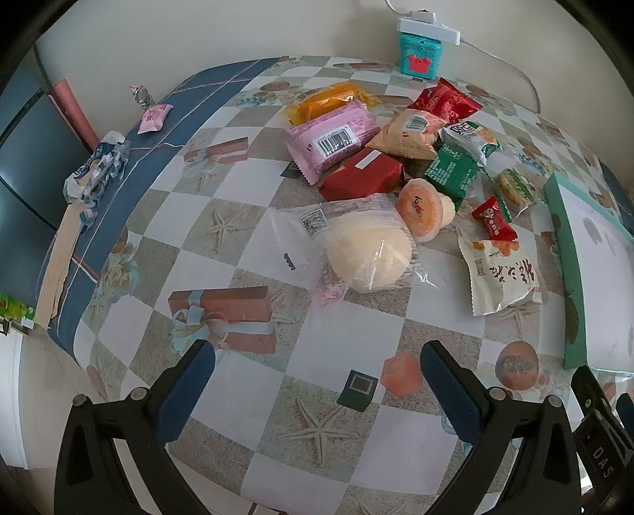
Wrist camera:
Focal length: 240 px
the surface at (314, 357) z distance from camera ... 15.4 centimeters.
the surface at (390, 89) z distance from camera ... 28.9 centimeters.
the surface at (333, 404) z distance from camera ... 13.9 centimeters.
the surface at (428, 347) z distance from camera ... 9.8 centimeters.
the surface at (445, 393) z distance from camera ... 7.8 centimeters.
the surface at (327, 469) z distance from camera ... 12.0 centimeters.
